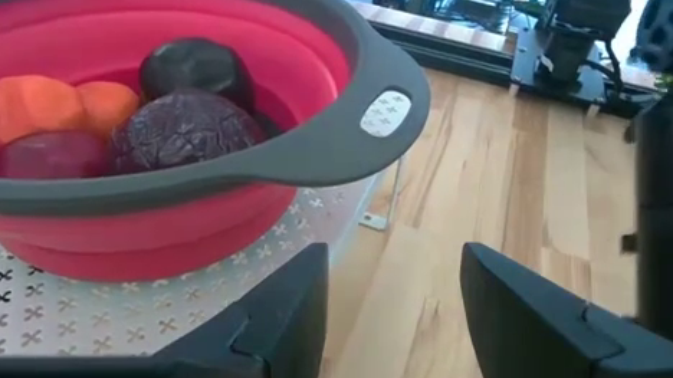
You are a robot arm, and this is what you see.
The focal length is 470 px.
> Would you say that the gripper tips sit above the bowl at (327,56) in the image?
No.
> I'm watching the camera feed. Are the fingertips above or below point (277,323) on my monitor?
Above.
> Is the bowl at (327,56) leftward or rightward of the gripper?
Left.
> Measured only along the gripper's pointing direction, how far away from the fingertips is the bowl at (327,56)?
134 mm.
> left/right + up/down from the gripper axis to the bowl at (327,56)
Left by 26 mm, then up by 36 mm.
